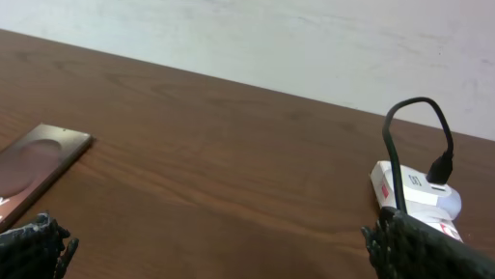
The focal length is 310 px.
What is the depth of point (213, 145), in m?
0.414
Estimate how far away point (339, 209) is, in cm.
33.7
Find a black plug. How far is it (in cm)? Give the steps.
Location: (440, 171)
Opposite edges: (434, 182), (449, 152)
Apparent size = √((449 - 434)² + (182 - 152)²) = 34 px
Real size ≈ 3.4 cm
Depth = focal length × real size / apparent size = 310 × 3.4 / 34 = 31.0 cm
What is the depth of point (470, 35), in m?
0.483
